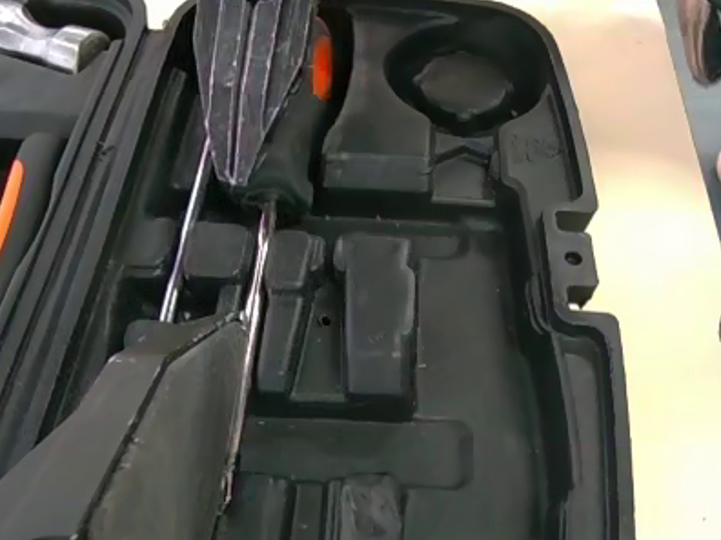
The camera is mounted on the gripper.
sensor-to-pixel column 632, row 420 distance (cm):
19.8
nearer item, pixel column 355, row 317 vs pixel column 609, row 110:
pixel column 355, row 317
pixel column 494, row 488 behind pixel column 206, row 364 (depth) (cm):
9.7
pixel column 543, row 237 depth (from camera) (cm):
20.5
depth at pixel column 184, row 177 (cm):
23.4
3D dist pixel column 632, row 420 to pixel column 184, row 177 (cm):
15.5
